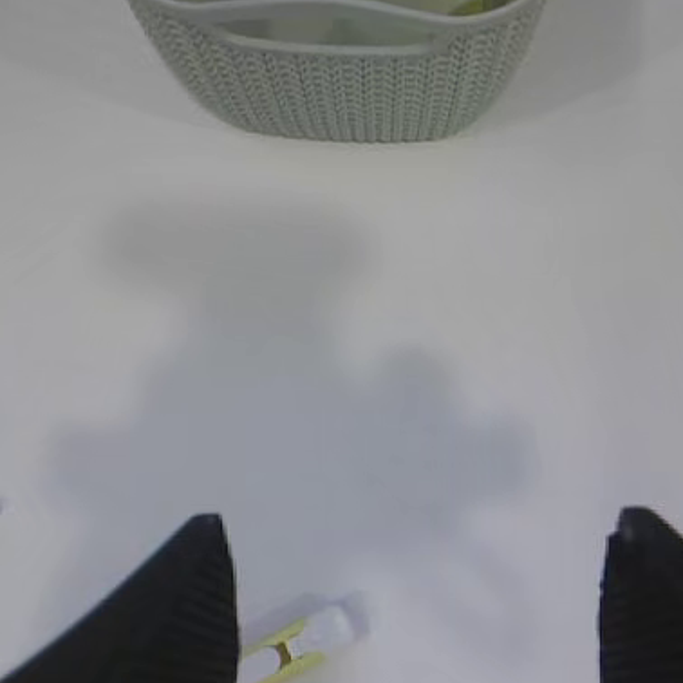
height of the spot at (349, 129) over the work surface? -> Around 0.7in
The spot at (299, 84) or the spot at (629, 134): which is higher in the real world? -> The spot at (299, 84)
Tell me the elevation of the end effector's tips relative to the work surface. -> Around 7.6in
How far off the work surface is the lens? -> Around 12.4in
